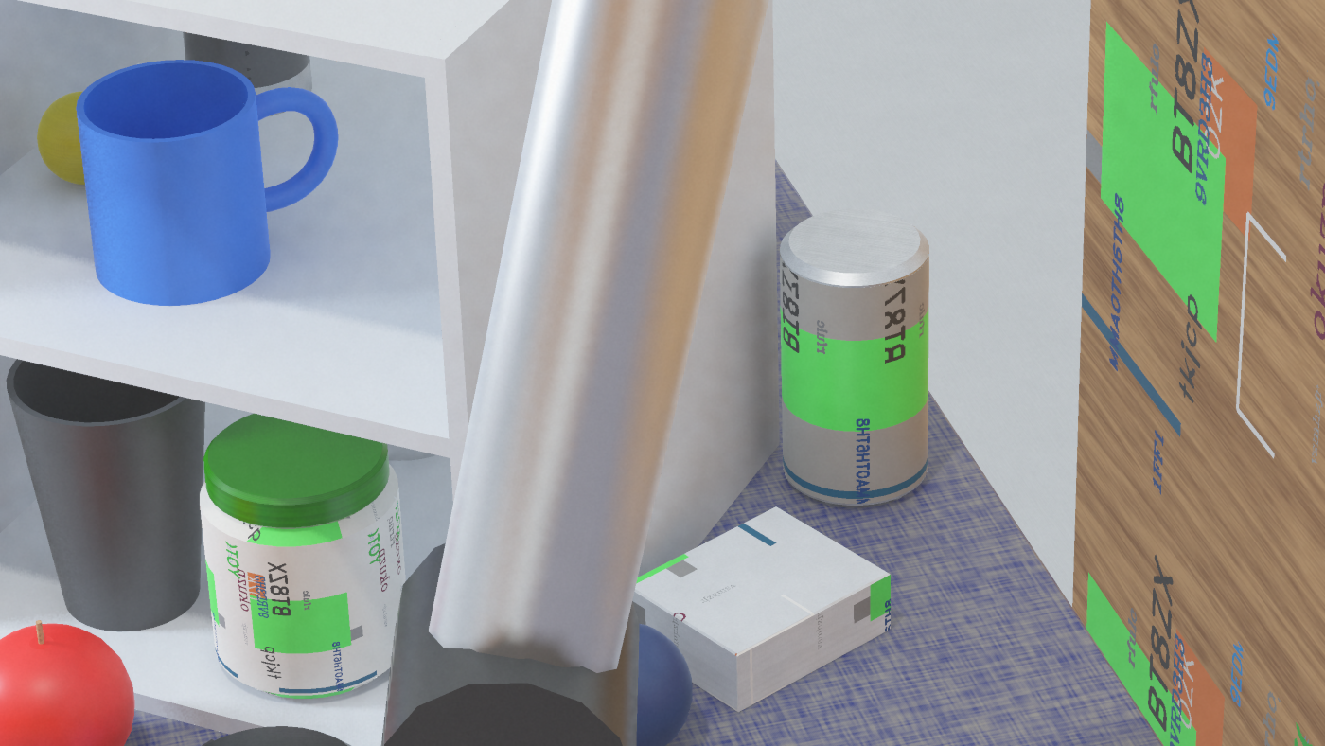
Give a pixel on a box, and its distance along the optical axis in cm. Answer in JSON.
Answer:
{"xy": [764, 606], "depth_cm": 167.7}

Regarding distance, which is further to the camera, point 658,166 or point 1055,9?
point 1055,9

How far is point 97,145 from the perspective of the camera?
1.595 metres

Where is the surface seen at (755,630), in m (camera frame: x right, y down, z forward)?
(0.039, 0.108, 1.662)

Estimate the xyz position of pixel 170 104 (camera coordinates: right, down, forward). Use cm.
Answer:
(-20.4, -11.1, 165.2)

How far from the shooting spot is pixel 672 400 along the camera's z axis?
1289mm

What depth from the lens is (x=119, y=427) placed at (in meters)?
1.645

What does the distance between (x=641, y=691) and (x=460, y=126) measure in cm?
26.9

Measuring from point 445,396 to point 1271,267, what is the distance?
0.540 meters

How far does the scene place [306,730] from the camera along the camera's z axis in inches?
63.12

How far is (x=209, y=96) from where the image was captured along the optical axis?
164.6 cm

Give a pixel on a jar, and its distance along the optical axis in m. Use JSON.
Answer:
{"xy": [301, 556], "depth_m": 1.622}

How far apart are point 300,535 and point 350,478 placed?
0.101 feet

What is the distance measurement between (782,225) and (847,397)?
27.3 centimetres

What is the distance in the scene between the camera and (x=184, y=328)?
5.268ft

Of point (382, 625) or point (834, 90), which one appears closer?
point (382, 625)

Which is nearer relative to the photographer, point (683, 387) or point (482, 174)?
point (482, 174)

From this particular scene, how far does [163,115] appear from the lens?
1654 mm

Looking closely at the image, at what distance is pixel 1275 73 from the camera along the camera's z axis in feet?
6.194
